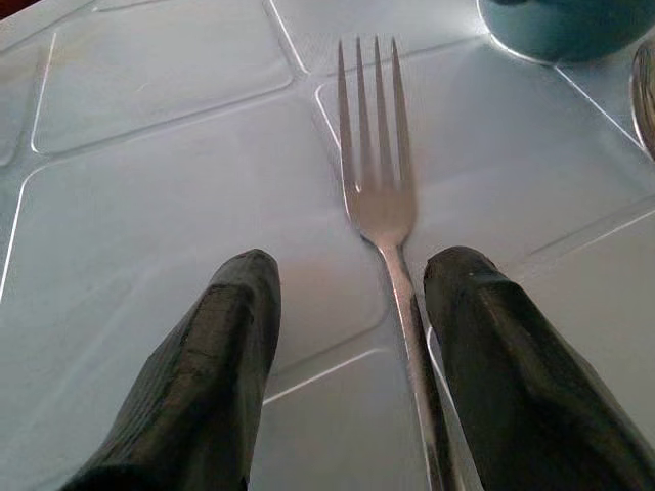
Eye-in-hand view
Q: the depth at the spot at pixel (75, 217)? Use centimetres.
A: 12.7
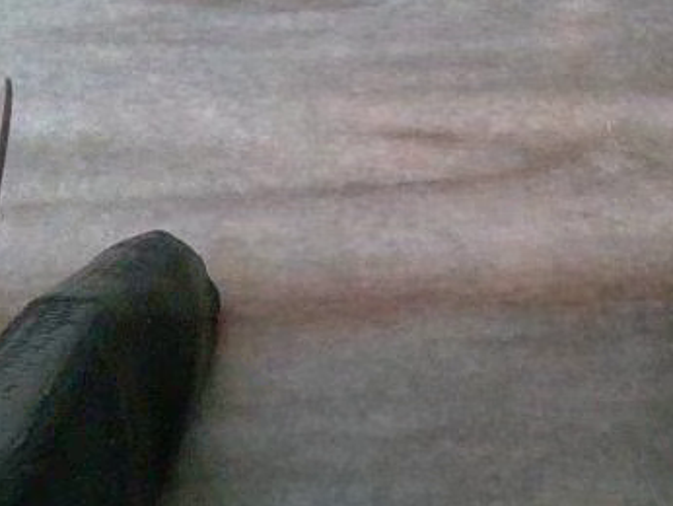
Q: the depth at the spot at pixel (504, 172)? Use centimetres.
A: 11.4
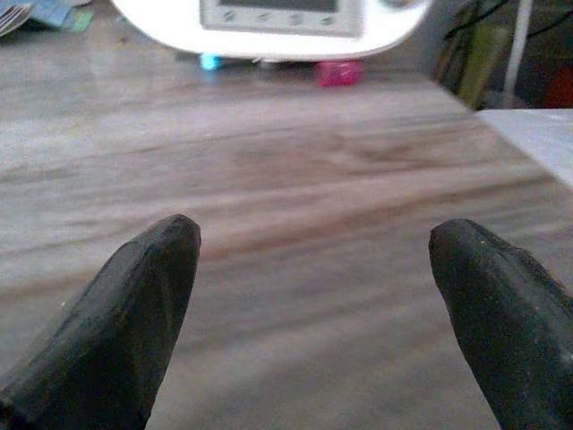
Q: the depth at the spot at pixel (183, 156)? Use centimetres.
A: 19.0
